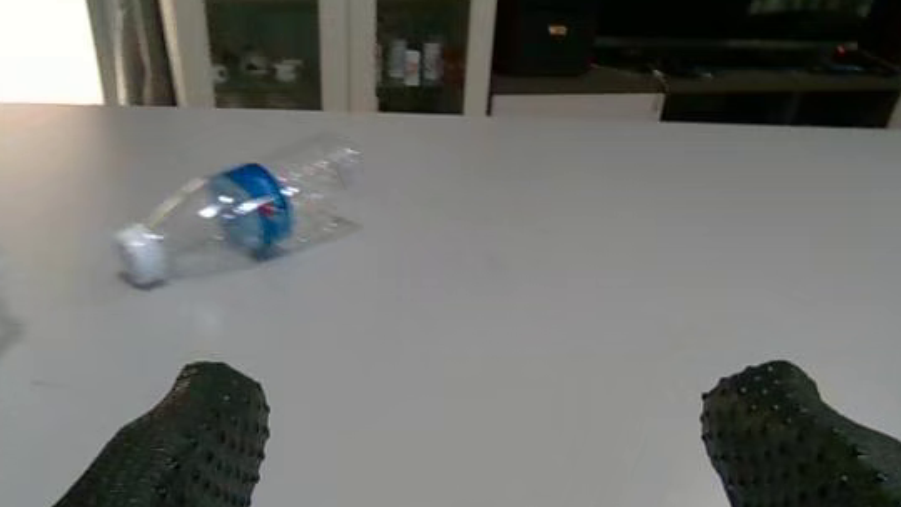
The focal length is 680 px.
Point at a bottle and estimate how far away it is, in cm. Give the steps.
Pixel: (271, 207)
Edges: (226, 170), (256, 258)
Apparent span = √((256 - 226)² + (258 - 170)²) = 93 px
Physical span ≈ 5.0 cm
Depth = focal length · physical span / apparent span = 680 · 5.0 / 93 = 36.6 cm
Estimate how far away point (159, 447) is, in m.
0.073
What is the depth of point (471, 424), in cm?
25.3
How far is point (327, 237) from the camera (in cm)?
40.4
